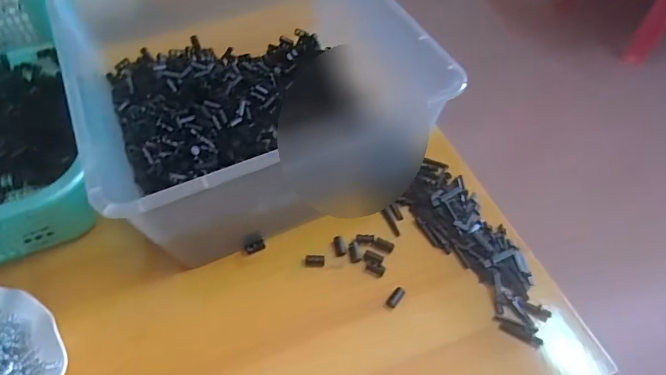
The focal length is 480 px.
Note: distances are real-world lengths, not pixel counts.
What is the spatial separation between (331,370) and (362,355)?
0.094ft

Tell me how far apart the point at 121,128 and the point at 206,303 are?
19.7 centimetres

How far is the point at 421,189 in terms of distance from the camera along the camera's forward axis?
0.492 metres

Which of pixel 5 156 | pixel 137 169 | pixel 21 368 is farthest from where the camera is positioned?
pixel 5 156

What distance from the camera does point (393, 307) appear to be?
0.420m

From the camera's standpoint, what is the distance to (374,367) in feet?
1.290

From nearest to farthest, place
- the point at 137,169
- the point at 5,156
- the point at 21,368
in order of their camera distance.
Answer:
the point at 21,368 → the point at 137,169 → the point at 5,156

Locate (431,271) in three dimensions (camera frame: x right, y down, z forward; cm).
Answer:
(9.0, 7.7, 43.8)

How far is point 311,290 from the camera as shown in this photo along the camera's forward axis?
17.05 inches

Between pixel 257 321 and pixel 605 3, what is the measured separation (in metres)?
1.488

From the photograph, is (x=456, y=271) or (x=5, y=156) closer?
(x=456, y=271)

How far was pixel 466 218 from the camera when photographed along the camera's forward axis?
46.6cm

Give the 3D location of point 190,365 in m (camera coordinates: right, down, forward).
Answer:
(-0.115, 0.144, 0.384)

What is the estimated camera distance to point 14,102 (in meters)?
0.542

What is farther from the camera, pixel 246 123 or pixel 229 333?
pixel 246 123

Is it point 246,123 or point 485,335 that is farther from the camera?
point 246,123

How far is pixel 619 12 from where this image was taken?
1.373 metres

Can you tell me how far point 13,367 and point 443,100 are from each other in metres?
0.402

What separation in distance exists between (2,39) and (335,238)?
1.685 ft

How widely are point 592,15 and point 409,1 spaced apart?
1.920 feet

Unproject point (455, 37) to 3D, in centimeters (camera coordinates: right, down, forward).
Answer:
(35.2, -42.9, 136.7)

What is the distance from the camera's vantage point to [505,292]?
425 millimetres

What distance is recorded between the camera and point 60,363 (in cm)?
37.8
